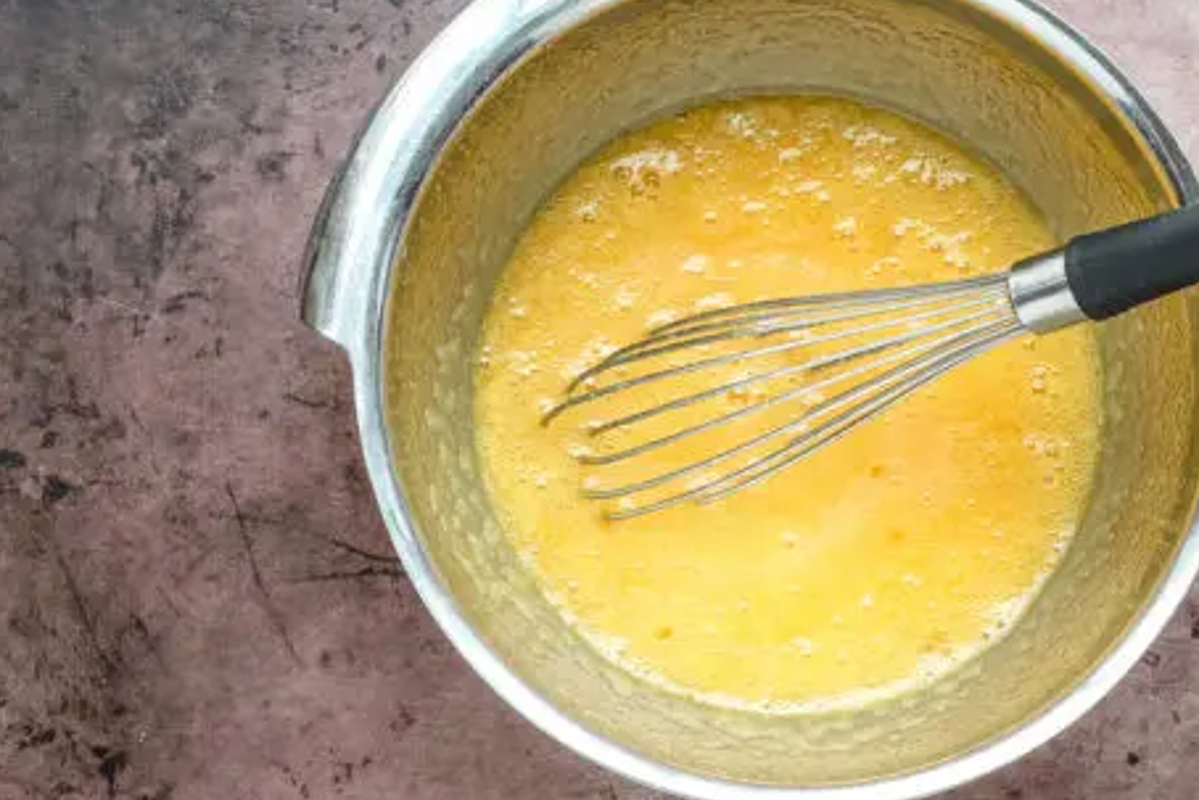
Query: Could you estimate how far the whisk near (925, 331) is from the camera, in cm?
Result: 67.9 centimetres
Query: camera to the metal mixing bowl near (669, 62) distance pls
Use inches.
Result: 26.8 inches
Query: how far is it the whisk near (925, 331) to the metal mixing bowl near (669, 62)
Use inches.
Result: 4.1 inches
